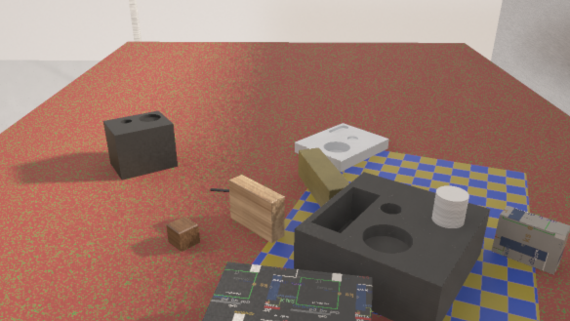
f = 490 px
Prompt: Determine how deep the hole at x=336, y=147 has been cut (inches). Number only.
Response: 0.6

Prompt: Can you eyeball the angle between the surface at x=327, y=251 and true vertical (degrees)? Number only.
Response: 0

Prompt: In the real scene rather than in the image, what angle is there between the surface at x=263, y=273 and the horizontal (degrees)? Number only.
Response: 0

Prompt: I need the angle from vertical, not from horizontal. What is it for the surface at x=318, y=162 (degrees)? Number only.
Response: 90

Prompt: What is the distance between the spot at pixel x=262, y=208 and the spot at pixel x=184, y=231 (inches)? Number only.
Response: 3.4

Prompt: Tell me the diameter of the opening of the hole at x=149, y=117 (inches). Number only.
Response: 1.2

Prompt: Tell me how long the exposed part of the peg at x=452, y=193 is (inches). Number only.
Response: 1.2

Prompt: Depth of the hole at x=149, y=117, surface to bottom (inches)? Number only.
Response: 0.2

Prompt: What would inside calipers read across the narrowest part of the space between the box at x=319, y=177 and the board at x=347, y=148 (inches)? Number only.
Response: 1.0

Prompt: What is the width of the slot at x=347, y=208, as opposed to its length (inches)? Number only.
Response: 1.3

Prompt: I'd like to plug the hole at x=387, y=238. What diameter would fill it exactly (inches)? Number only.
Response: 1.8

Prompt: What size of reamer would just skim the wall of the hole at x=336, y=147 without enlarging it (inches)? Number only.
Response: 1.6

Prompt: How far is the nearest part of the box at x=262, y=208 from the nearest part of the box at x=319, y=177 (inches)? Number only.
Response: 2.6

